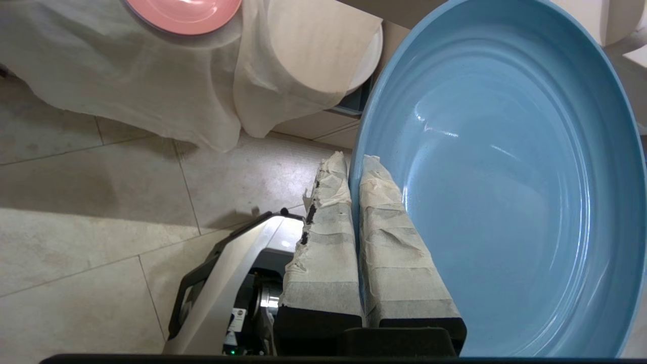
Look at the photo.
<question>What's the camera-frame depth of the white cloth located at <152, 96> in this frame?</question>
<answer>60.4cm</answer>
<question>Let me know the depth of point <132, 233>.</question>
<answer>93.2cm</answer>
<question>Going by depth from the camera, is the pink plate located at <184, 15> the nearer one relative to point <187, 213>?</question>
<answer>yes</answer>
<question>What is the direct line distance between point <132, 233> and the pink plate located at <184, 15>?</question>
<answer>66.4cm</answer>
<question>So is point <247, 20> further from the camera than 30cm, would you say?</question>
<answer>yes</answer>
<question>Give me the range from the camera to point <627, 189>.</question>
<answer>17.8cm</answer>
